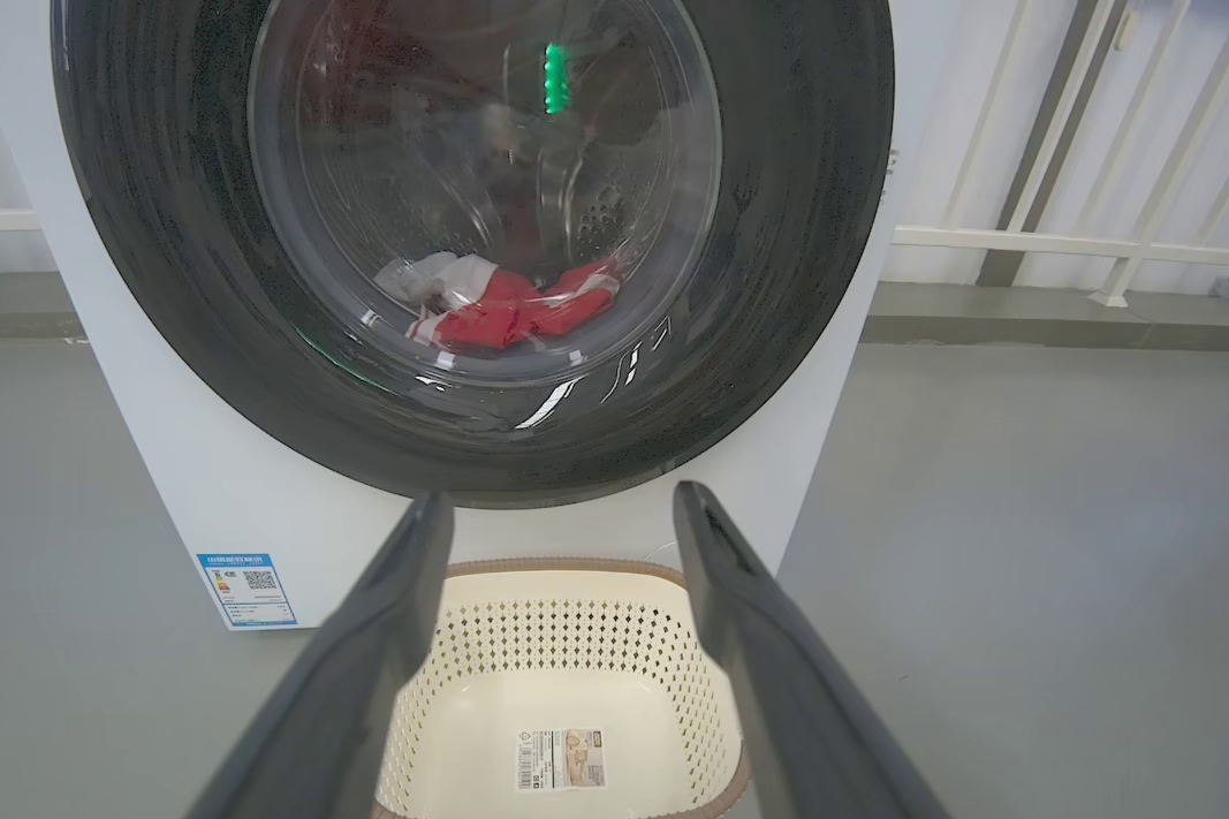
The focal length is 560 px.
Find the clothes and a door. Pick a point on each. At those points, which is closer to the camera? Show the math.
Clothes: at (507, 311), depth ≈ 48.1 cm
Door: at (188, 289), depth ≈ 35.3 cm
Compare the depths: 35.3 < 48.1
Closer to the camera: door
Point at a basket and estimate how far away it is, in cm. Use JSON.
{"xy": [558, 644], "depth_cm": 55.4}
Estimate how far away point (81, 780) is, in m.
0.45
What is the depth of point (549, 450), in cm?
43.0
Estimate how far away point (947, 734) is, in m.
0.52
